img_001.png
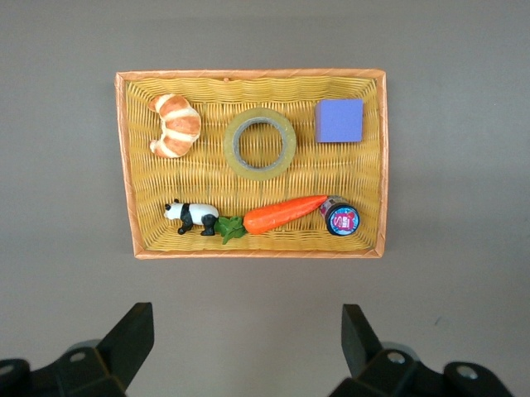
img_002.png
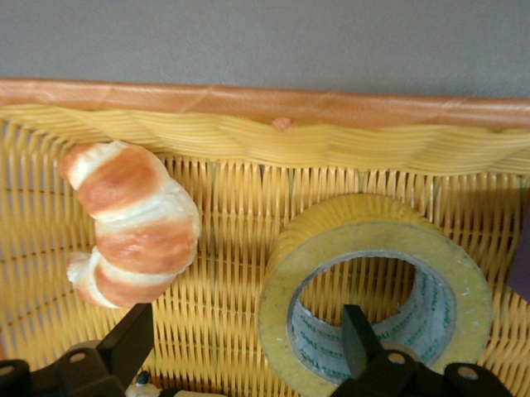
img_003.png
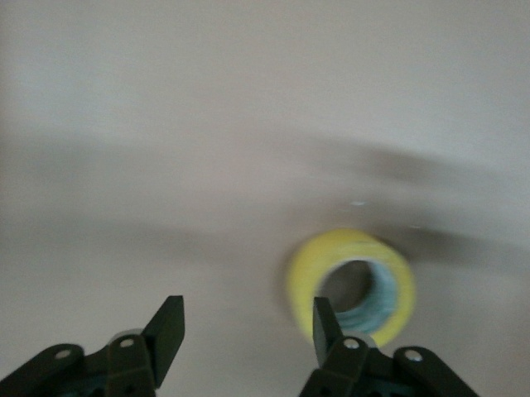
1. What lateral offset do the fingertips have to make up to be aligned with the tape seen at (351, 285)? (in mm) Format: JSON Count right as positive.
{"right_mm": 95}
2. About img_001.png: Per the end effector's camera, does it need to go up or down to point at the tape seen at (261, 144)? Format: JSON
{"value": "up"}
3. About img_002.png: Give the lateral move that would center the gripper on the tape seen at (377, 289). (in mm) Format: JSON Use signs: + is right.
{"right_mm": 81}
